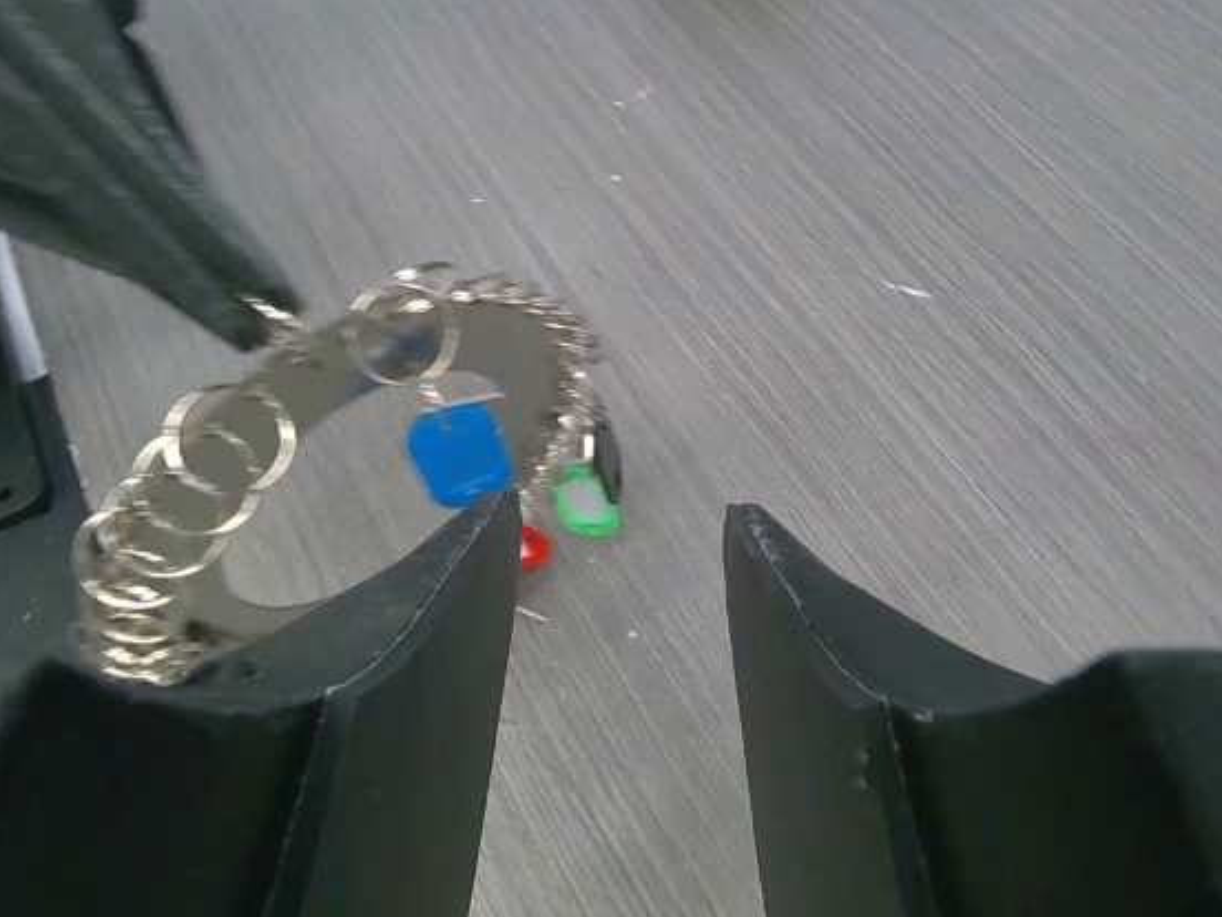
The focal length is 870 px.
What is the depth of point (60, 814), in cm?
3.8
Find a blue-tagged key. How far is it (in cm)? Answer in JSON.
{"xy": [459, 452], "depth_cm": 21.2}
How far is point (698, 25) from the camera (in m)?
0.511
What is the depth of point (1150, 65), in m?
0.498
